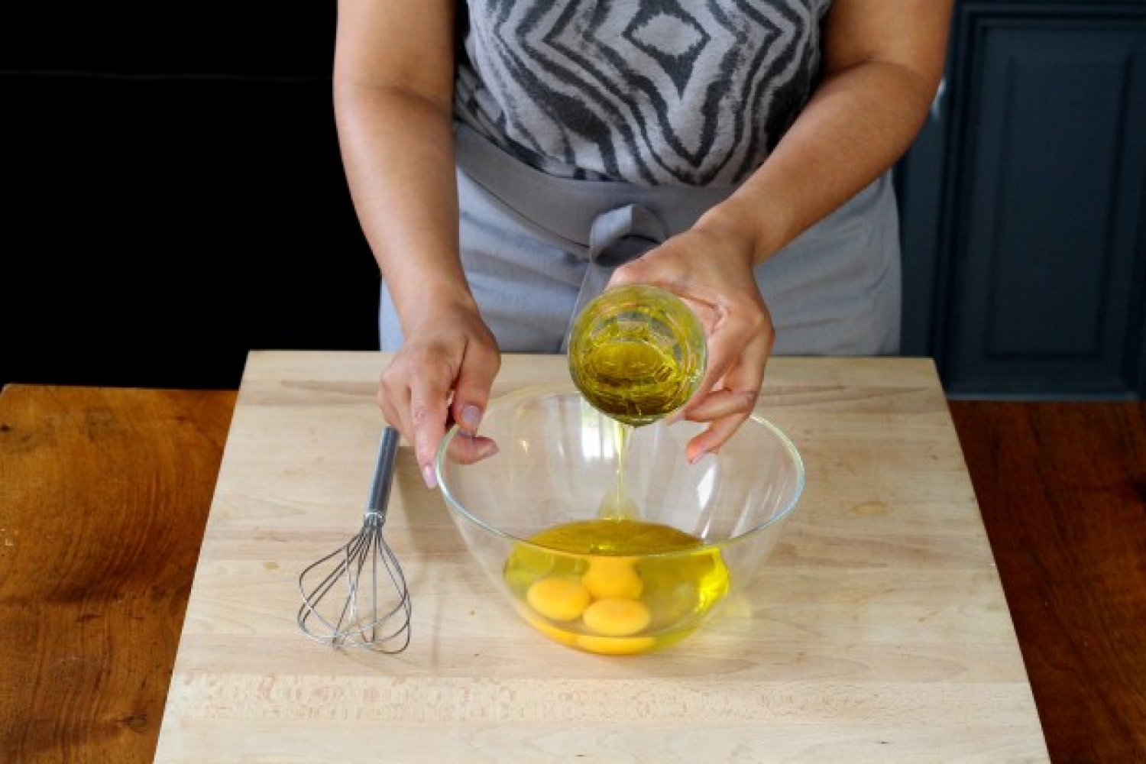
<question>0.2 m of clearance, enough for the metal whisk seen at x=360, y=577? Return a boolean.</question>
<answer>True</answer>
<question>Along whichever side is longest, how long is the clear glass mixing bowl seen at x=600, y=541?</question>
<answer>0.21 m.</answer>
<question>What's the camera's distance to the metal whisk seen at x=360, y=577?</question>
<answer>1.62 m.</answer>
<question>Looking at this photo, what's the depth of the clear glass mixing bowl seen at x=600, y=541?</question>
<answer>1.57 m.</answer>
